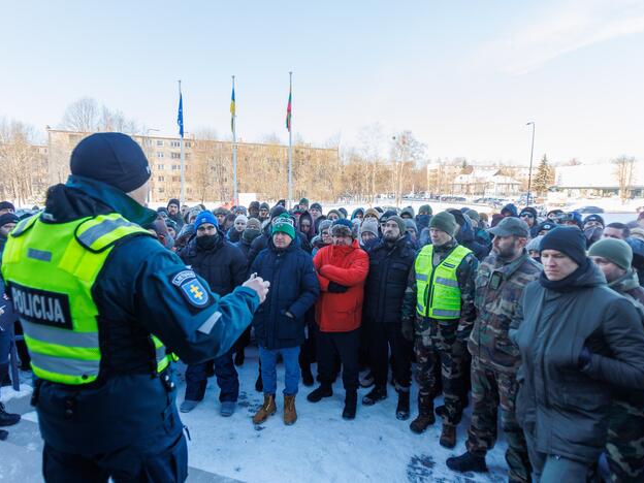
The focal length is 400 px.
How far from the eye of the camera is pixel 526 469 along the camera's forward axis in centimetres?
293

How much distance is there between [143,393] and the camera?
154 cm

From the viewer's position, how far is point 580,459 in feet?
7.32

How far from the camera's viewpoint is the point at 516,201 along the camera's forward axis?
156 feet

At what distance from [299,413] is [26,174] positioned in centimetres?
4623

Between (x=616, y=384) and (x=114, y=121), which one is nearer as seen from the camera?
(x=616, y=384)

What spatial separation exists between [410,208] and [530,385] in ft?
21.4

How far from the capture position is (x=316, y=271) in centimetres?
422

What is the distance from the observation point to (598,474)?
2.46 metres

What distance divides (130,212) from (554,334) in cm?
229

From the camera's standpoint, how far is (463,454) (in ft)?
11.0

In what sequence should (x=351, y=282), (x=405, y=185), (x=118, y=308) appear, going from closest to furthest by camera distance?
(x=118, y=308), (x=351, y=282), (x=405, y=185)

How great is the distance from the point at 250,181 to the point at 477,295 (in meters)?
51.2

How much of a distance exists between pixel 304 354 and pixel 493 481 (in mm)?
2448

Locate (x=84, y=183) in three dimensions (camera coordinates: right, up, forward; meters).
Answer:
(-0.97, 0.24, 1.59)

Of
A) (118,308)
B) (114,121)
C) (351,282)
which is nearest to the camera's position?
(118,308)

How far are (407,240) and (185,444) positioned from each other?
318 cm

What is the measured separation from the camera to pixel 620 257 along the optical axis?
104 inches

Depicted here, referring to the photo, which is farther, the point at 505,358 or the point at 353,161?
the point at 353,161

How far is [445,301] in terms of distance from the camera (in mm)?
3683

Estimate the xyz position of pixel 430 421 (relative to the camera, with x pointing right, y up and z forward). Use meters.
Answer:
(1.07, -1.78, 3.94)

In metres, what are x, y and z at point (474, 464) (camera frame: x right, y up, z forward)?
(1.24, -1.82, 3.27)

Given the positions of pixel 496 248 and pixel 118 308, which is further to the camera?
pixel 496 248
